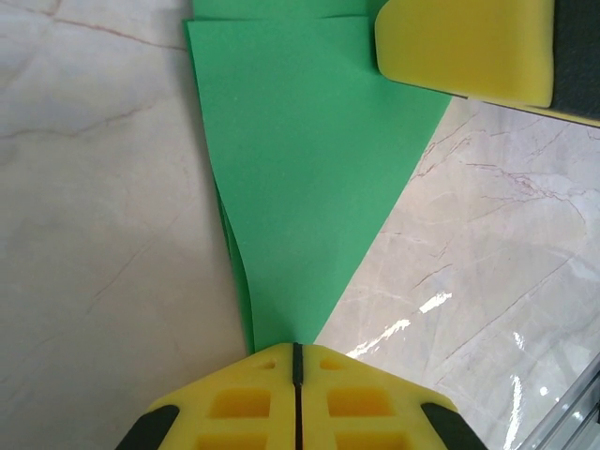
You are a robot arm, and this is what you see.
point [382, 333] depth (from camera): 11.3 cm
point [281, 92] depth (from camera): 7.8 cm
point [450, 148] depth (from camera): 11.4 cm
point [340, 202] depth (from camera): 9.2 cm
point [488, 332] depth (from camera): 15.1 cm
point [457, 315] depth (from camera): 13.5 cm
